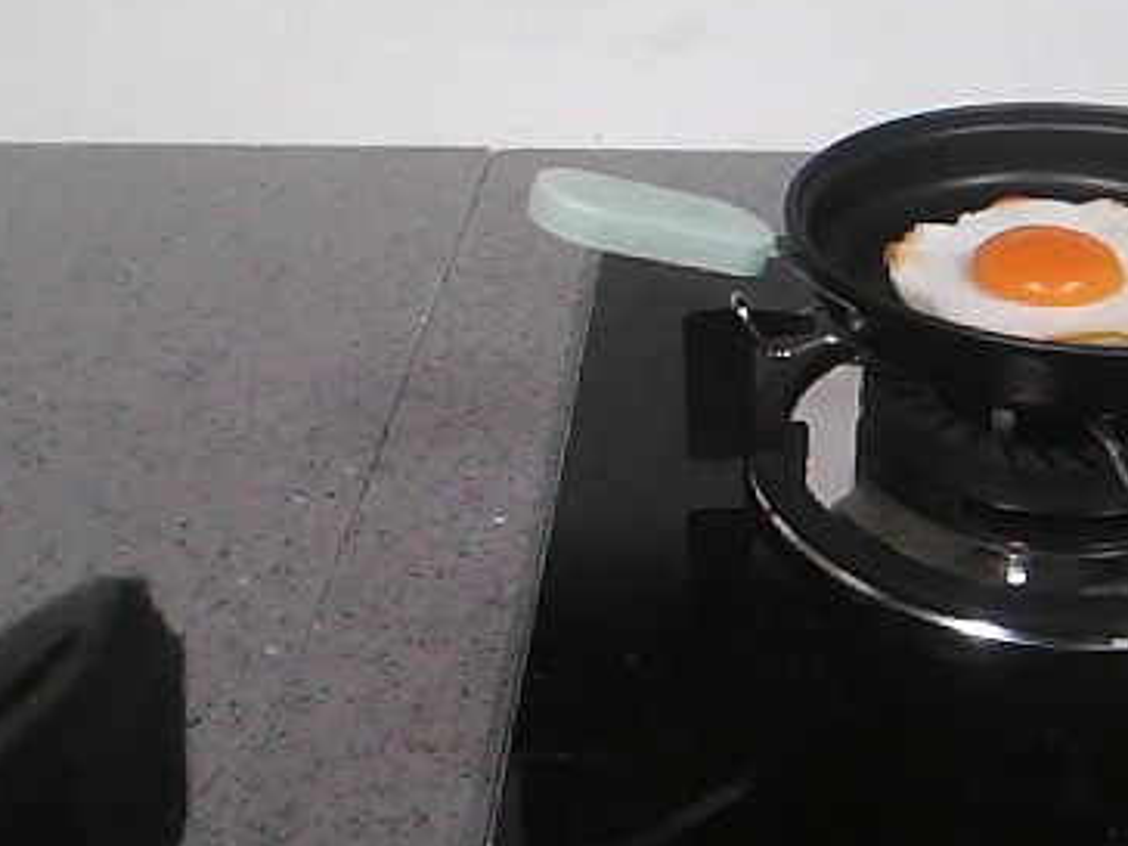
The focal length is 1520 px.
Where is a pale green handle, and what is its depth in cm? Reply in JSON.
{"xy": [599, 212], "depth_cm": 36.4}
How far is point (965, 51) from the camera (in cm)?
68.7
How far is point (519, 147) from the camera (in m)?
0.71
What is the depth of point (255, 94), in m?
0.70
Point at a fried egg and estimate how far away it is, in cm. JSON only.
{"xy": [1117, 274], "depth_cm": 42.2}
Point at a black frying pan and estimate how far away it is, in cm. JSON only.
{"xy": [937, 165], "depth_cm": 50.0}
